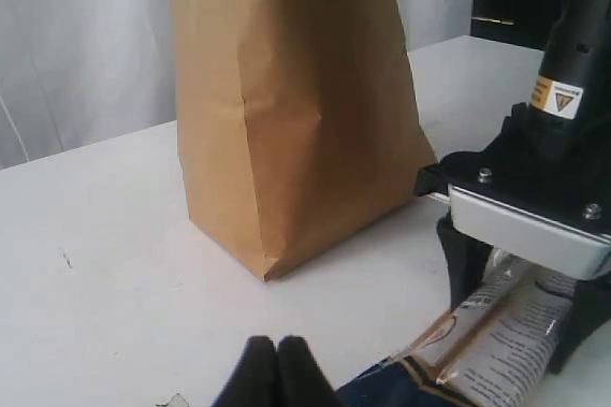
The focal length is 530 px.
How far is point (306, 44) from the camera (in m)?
0.322
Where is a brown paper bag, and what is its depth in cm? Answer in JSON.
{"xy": [305, 145], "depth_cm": 36.1}
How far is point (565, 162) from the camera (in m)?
0.255
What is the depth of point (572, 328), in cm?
29.8
